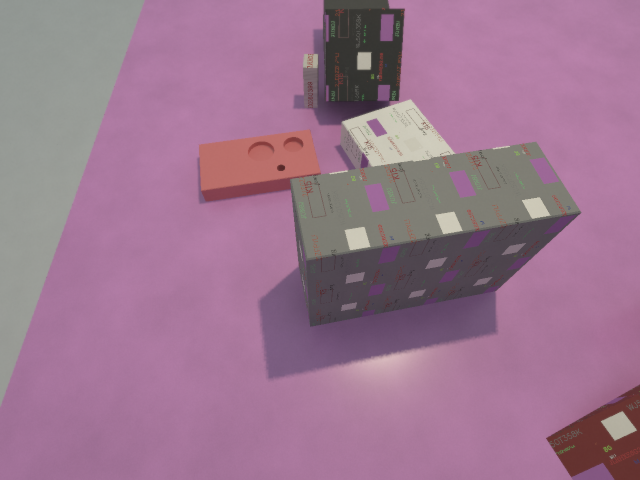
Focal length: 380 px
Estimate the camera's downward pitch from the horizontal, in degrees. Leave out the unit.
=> 61
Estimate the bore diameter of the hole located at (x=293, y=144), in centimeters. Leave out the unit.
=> 1.9
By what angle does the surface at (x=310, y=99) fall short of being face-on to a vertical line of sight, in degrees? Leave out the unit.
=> 90
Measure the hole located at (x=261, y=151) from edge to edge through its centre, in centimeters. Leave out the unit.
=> 2.5
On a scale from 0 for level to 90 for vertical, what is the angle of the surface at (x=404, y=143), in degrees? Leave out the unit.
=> 0
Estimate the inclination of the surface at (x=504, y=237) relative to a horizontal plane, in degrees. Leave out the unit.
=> 90
